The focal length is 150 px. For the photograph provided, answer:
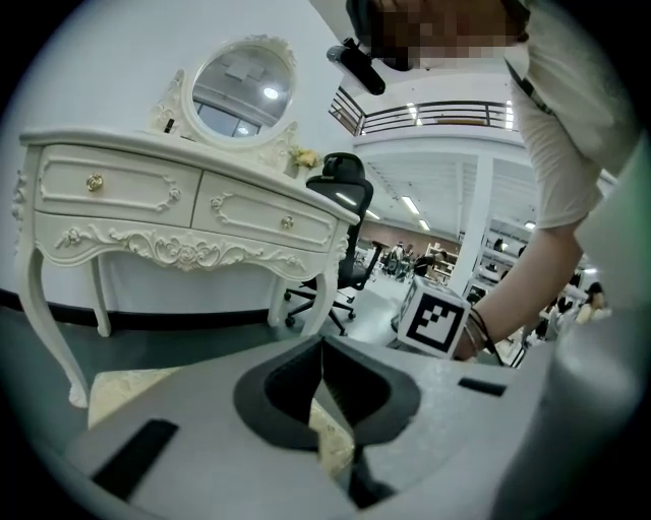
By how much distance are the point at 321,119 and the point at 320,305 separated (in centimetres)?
298.0

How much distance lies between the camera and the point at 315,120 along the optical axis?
2019mm

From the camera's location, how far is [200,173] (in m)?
0.224

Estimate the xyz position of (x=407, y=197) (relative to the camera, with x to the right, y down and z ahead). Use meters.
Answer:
(2.304, -1.736, 3.825)

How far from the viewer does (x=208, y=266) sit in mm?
286

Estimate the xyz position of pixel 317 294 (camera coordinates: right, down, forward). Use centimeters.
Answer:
(-2.9, 13.7, 59.0)

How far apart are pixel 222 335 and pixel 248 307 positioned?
0.220 m

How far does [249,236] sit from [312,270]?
0.702 ft

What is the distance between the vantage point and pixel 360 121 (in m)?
2.710

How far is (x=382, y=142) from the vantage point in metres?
2.313

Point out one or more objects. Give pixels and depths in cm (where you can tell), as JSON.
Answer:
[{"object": "seat", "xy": [122, 391]}, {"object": "round mirror", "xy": [241, 91]}, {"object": "black office chair", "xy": [341, 193], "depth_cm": 78.4}]

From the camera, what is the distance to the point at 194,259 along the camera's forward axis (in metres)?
0.259

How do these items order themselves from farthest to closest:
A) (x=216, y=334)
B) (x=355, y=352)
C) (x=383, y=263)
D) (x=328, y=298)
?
(x=383, y=263) → (x=216, y=334) → (x=328, y=298) → (x=355, y=352)

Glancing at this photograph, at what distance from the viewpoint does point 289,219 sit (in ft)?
1.162

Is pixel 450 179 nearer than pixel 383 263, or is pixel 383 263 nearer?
pixel 450 179

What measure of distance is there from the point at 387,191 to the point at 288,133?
4103mm

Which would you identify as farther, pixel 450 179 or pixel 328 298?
pixel 450 179

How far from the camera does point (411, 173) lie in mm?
2821
